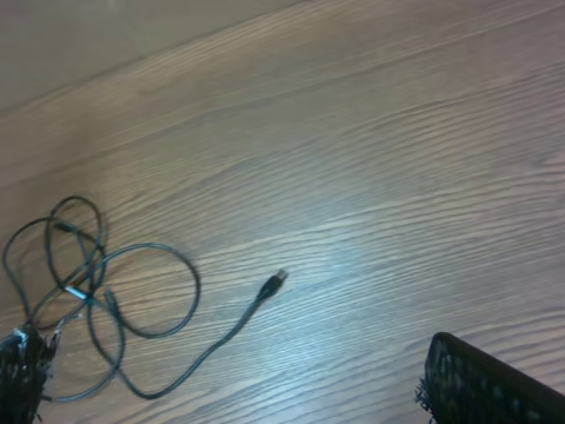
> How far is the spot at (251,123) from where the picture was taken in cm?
56.6 cm.
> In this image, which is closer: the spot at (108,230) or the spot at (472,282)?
The spot at (472,282).
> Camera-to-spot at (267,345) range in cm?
46.0 cm.
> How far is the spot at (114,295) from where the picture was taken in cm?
50.4 cm.
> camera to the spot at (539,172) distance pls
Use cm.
48.9 cm.
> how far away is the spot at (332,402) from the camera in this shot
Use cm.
43.2 cm.
